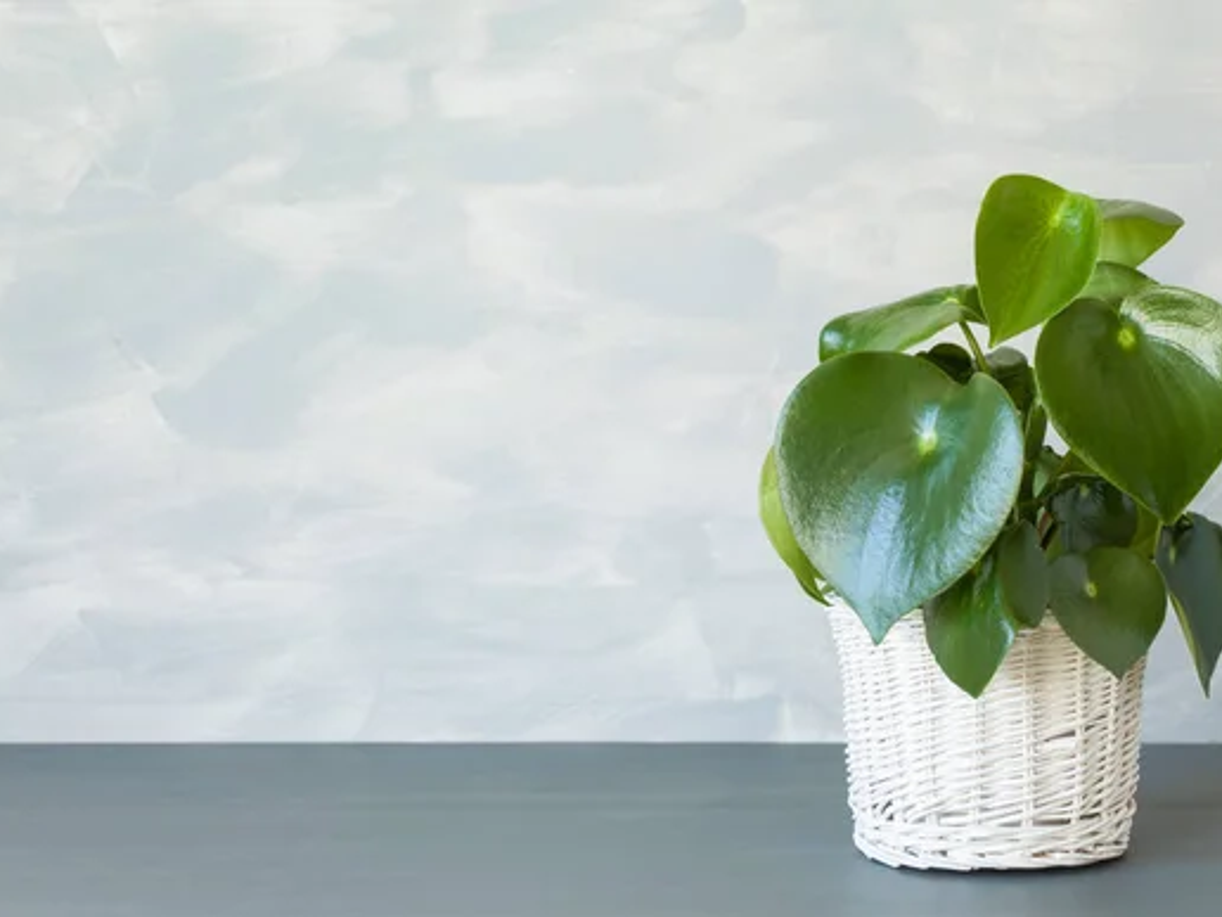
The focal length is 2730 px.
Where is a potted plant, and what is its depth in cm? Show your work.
Position in the image: (1012, 527)
Edges: (955, 868), (1073, 195)
Apparent size = √((1073 − 955)² + (868 − 195)²) = 683 px
Actual size ≈ 30.7 cm
Distance = focal length × actual size / apparent size = 2730 × 30.7 / 683 = 122.7 cm
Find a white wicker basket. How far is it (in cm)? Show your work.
Position in the image: (988, 754)
Edges: (846, 726), (1135, 783)
Apparent size = √((1135 − 846)² + (783 − 726)²) = 295 px
Actual size ≈ 13.8 cm
Distance = focal length × actual size / apparent size = 2730 × 13.8 / 295 = 127.7 cm
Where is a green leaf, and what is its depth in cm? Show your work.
Position in the image: (896, 477)
Edges: (879, 638), (905, 356)
Apparent size = √((905 − 879)² + (638 − 356)²) = 283 px
Actual size ≈ 12.3 cm
Distance = focal length × actual size / apparent size = 2730 × 12.3 / 283 = 118.7 cm
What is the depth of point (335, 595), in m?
1.642
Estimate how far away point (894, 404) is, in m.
1.200
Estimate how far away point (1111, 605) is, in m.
1.243
